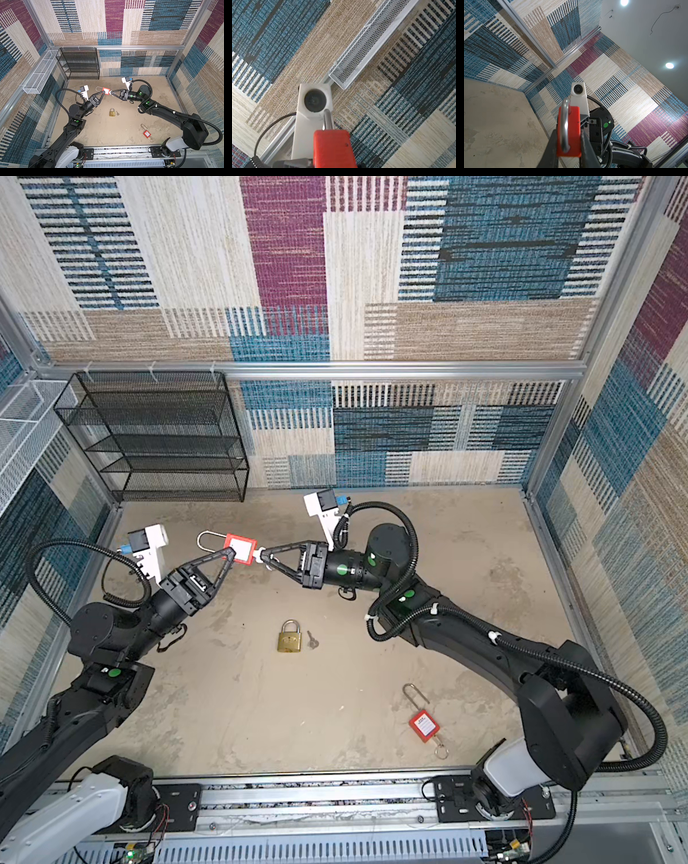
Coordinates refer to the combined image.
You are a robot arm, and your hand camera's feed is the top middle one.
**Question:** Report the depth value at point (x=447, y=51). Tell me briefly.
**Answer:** 63.2 cm or so.

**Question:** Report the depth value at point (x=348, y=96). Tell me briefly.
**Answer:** 64.1 cm or so.

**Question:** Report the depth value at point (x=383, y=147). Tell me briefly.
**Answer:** 65.9 cm or so.

